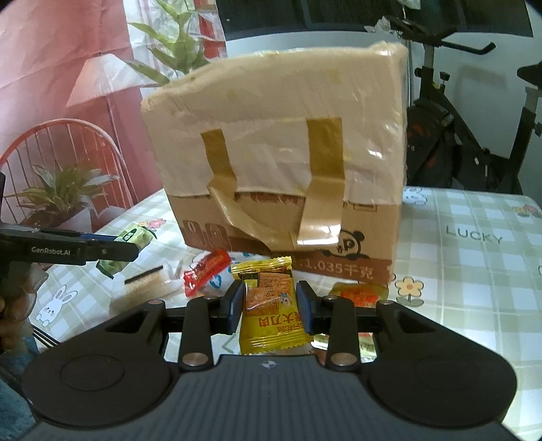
Operator: i need the depth for the point at (x=478, y=214)
A: 424 mm
B: 295 mm
Robot: B
Operator: What's the distance to the point at (x=404, y=250) from the camera position?
A: 275 mm
B: 593 mm
Robot: A
Operator: Which of these two is further from the camera: the point at (x=227, y=226), the point at (x=342, y=347)?
A: the point at (x=342, y=347)
B: the point at (x=227, y=226)
Robot: B
Operator: What's the camera's distance to the point at (x=259, y=219)?
A: 469 mm
B: 267 mm
Robot: B
Operator: Please tell me the depth of the point at (x=72, y=355) as seen from the camera.
A: 77 mm
B: 129 mm
C: 27 mm
D: 45 mm
Robot: D
